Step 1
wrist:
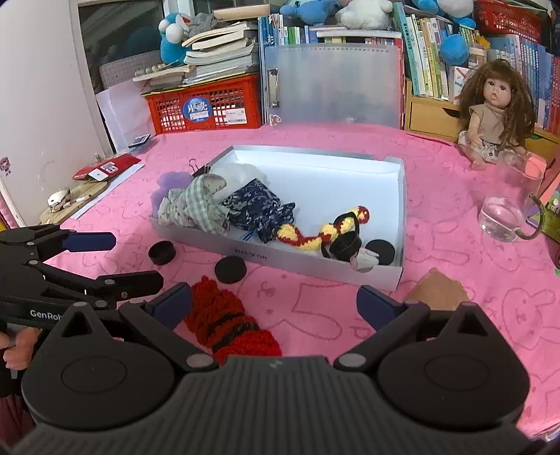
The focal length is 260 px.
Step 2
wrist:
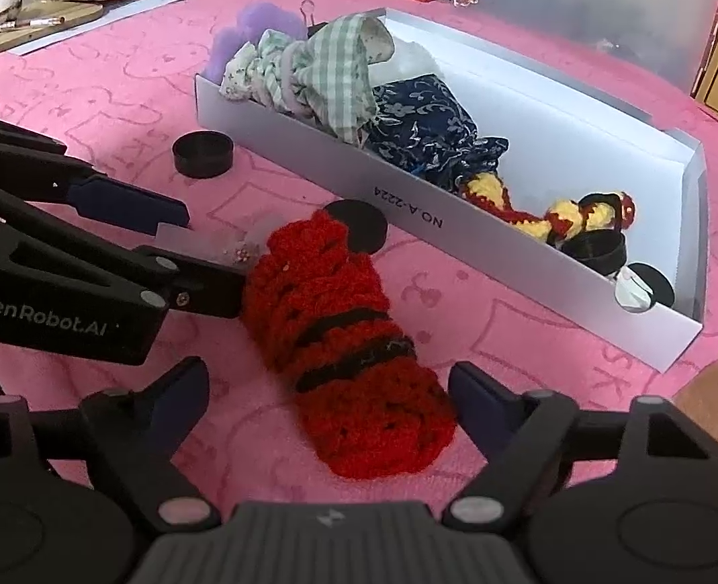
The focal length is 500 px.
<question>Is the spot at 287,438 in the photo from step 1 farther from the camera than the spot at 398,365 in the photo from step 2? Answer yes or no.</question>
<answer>No.</answer>
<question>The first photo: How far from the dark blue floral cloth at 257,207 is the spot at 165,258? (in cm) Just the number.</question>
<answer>12.6</answer>
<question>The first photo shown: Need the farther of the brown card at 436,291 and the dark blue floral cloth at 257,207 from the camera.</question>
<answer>dark blue floral cloth</answer>
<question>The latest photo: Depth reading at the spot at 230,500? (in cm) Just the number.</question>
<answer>15.3</answer>
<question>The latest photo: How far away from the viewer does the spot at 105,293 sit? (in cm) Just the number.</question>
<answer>11.0</answer>
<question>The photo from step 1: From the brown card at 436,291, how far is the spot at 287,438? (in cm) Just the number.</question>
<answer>24.2</answer>
